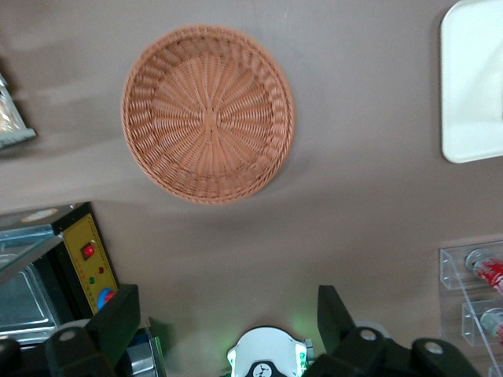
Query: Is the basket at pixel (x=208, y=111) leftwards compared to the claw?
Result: Yes
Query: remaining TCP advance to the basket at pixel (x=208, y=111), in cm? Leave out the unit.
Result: 40.7
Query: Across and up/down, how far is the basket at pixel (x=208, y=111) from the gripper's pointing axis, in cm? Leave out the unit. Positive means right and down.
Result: [-6.6, -13.1]
